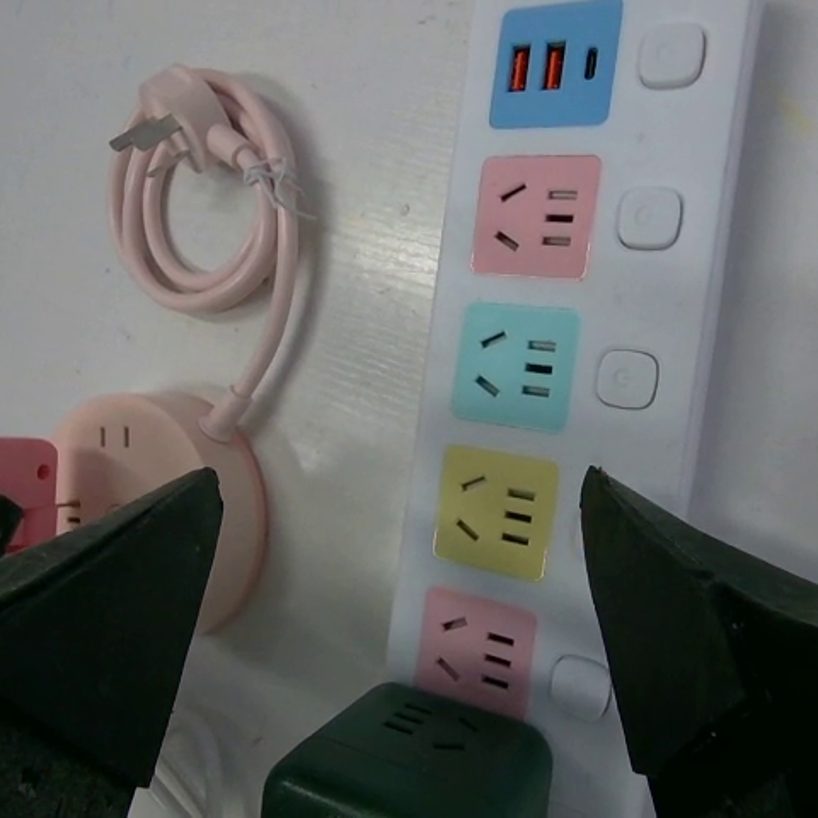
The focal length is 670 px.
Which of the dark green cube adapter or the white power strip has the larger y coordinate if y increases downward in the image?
The dark green cube adapter
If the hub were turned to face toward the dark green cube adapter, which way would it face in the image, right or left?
Right
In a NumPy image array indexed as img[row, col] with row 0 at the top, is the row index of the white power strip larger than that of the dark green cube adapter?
No
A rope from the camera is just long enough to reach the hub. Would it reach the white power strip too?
Yes
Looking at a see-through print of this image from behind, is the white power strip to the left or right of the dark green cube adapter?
Left
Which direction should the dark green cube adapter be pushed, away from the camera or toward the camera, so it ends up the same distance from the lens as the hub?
Away from the camera
